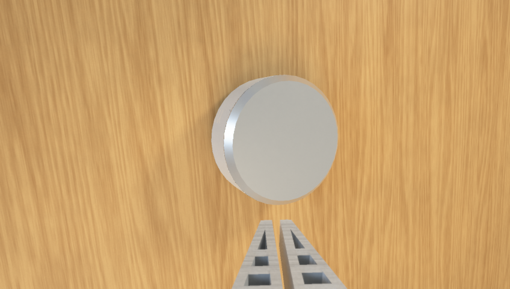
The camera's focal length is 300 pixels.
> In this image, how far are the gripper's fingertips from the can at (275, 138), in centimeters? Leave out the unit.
8.8
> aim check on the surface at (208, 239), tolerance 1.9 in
Nope
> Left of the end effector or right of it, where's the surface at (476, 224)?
right
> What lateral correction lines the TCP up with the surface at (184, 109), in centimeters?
left: 5.0
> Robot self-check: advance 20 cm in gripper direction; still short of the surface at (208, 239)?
Nope
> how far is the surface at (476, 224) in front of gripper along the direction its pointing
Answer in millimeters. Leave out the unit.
189
